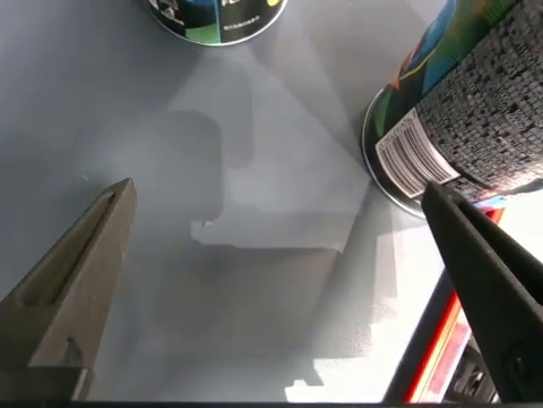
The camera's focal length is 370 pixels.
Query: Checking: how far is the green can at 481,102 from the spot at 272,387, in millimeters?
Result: 115 mm
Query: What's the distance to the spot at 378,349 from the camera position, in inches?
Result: 6 in
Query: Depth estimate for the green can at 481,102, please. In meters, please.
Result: 0.09 m
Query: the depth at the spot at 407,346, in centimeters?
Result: 14 cm
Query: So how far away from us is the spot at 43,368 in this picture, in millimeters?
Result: 60 mm
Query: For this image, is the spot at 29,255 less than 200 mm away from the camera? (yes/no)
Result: Yes
